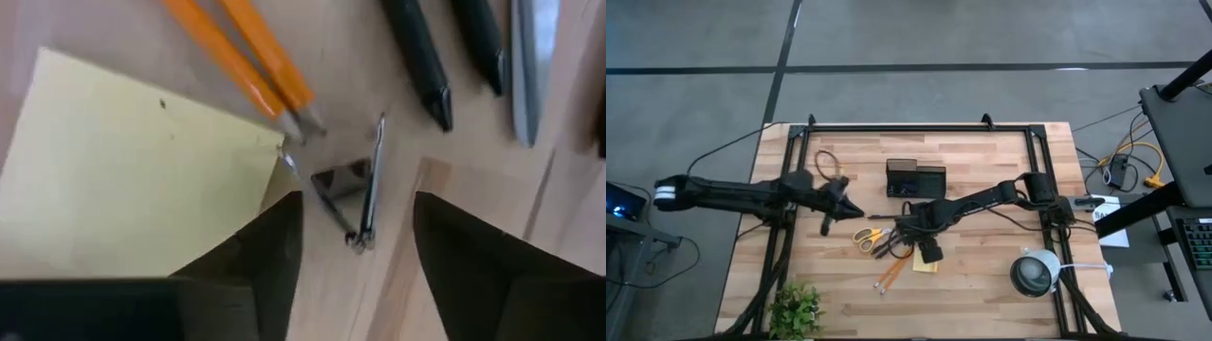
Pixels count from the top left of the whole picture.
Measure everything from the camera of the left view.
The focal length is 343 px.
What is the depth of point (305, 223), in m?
0.11
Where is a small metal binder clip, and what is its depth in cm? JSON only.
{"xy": [350, 199], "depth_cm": 11.4}
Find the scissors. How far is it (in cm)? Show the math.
Location: (527, 53)
Opposite edges: (510, 54), (551, 55)
Size in pixels = √((551 - 510)² + (55 - 54)²) = 41 px
Real size ≈ 1.3 cm
Depth = focal length · real size / size in pixels = 343 · 1.3 / 41 = 10.9 cm
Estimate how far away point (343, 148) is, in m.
0.11
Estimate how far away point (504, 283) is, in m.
0.06
